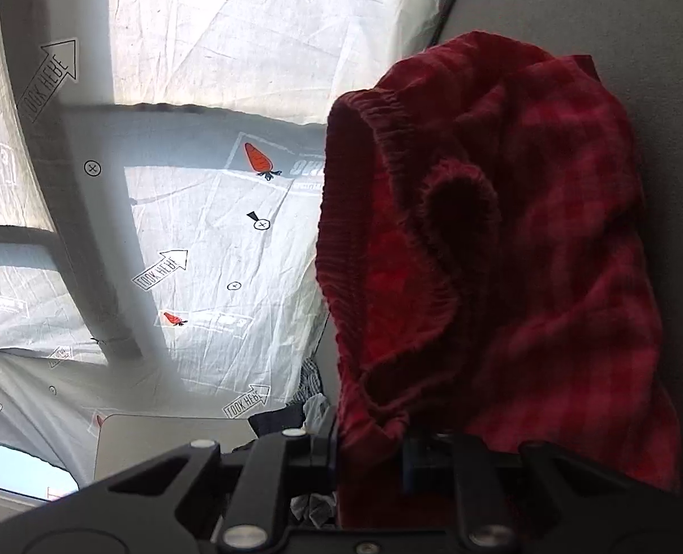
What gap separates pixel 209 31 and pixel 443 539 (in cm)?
47.8

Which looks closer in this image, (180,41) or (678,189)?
(678,189)

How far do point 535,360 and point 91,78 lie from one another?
53.2 cm

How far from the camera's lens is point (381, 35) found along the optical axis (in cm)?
40.9

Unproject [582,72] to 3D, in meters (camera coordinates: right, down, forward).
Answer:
(0.090, -0.082, 0.129)

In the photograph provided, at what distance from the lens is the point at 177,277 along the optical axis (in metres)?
0.746

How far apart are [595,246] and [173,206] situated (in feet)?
1.960

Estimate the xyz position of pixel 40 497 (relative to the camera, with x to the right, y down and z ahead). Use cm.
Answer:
(-90.4, 61.2, 87.3)

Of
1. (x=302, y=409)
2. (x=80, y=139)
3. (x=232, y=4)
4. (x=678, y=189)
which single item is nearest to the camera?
(x=678, y=189)

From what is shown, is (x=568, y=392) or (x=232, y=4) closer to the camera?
(x=568, y=392)

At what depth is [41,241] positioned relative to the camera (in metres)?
0.624

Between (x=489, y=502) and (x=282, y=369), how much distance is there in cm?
99.9

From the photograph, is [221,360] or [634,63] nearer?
[634,63]

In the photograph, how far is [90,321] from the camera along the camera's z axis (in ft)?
2.791

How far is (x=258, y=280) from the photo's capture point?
2.600 ft

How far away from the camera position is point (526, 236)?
5.11 inches

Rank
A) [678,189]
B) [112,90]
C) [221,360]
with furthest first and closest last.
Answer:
[221,360], [112,90], [678,189]

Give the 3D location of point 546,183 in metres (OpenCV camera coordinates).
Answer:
(0.069, -0.033, 0.129)

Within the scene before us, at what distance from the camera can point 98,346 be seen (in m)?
0.947

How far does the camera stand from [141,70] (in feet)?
1.337

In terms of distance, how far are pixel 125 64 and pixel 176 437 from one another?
89.9cm

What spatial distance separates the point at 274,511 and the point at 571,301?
0.343 feet

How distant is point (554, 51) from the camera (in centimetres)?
20.9
